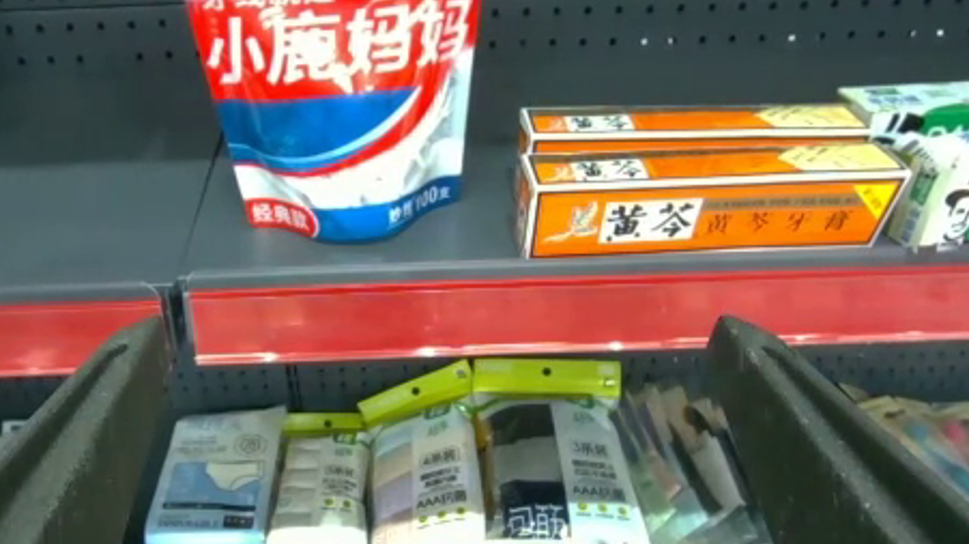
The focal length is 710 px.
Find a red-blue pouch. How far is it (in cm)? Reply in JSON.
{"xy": [334, 97], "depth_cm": 34.5}
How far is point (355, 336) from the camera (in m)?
0.367
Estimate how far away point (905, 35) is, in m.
0.567
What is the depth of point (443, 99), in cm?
36.7
